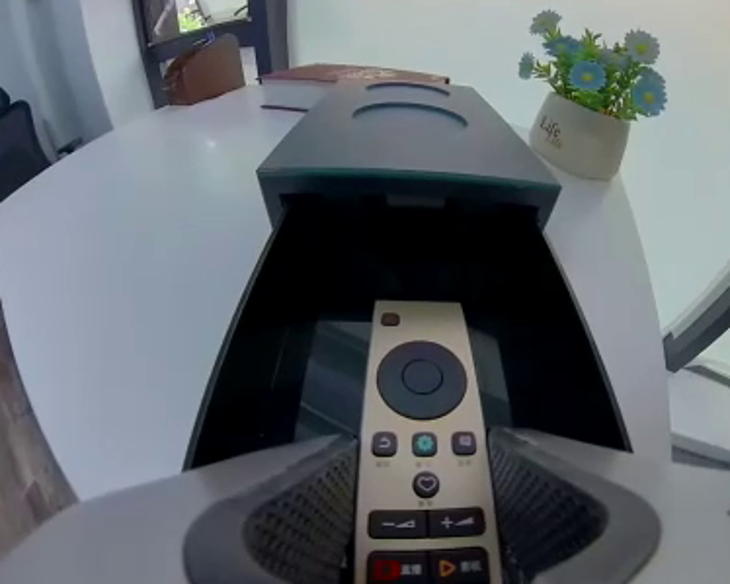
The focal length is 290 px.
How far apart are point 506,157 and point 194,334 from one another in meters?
0.192

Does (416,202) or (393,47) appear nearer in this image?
(416,202)

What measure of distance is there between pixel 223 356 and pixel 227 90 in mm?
720

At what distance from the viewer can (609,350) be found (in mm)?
132

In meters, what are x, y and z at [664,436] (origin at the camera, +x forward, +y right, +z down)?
(0.095, 0.151, 0.077)

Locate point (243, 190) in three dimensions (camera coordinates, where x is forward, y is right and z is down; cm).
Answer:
(25.1, -11.0, -8.9)

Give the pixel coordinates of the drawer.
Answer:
[303,362]

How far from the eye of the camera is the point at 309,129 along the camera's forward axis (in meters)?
0.165

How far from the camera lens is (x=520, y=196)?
0.124 m

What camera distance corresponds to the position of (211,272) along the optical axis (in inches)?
7.18

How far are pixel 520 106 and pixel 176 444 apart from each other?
893 mm

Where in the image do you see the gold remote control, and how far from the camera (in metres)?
(422, 440), 0.094 metres

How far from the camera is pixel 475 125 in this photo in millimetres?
172

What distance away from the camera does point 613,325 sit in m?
0.143

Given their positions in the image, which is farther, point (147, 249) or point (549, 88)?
point (549, 88)

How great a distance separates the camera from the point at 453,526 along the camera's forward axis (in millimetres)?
74

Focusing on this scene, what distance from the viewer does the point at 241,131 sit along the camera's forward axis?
1.197 ft

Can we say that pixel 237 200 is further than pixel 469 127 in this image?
Yes

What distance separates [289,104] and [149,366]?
437 mm
